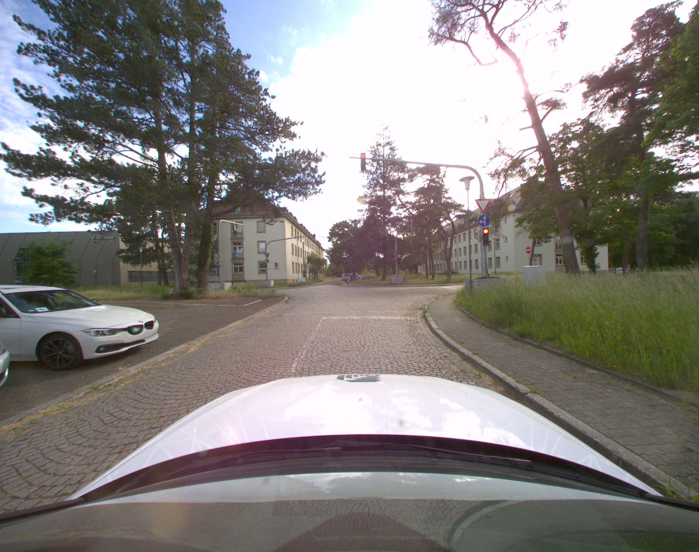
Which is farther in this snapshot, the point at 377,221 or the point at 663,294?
the point at 377,221

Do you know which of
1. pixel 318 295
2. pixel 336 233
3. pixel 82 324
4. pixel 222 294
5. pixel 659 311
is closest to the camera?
pixel 659 311

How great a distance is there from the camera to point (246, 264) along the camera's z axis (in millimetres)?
45934

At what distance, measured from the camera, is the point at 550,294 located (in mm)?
5788

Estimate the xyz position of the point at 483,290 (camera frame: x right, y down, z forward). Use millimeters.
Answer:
(4636, 473, 9042)

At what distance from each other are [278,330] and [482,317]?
5.82 m

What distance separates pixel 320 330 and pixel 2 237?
70660 millimetres

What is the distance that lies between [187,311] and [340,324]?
7.99m

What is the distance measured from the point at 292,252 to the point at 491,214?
131ft

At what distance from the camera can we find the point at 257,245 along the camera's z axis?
45918mm

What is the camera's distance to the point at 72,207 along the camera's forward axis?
12.0 m

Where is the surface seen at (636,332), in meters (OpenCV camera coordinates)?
(4.15, 0.80, 3.75)

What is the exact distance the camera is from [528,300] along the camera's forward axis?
6259mm

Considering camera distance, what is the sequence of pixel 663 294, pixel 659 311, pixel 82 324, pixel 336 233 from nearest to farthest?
pixel 659 311 → pixel 663 294 → pixel 82 324 → pixel 336 233

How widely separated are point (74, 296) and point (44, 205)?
9.36 metres

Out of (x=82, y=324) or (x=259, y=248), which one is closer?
(x=82, y=324)

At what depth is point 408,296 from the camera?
702 inches

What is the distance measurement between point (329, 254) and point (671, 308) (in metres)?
51.4

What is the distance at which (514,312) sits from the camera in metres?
6.32

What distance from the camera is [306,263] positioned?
66.5 m

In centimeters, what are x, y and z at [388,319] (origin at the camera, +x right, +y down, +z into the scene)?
(133, 145, 890)

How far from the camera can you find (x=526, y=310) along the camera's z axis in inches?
241

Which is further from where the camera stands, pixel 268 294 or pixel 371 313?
pixel 268 294
